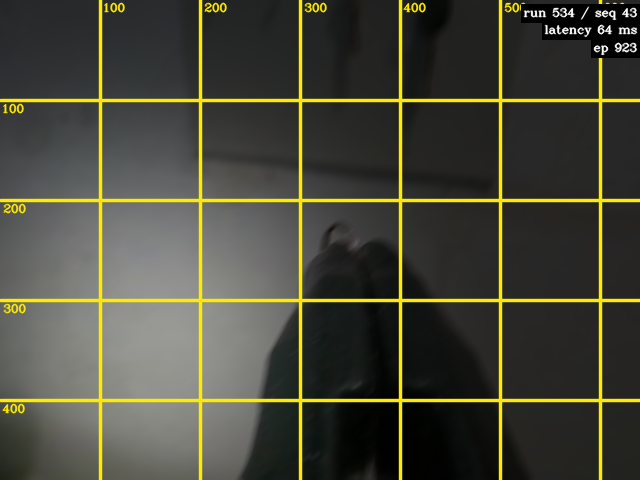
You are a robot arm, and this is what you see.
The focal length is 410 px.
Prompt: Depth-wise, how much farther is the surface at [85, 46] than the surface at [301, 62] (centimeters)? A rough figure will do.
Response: 8 cm

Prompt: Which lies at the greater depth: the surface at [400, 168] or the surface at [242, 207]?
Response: the surface at [242, 207]

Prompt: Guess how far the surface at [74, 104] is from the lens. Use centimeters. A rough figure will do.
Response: 45 cm

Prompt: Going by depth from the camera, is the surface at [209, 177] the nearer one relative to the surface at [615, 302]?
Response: no

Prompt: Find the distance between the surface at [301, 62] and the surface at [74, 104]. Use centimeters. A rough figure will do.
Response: 28 cm

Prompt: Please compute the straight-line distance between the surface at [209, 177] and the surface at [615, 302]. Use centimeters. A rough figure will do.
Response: 38 cm

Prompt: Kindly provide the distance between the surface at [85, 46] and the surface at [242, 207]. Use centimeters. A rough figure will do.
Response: 24 cm

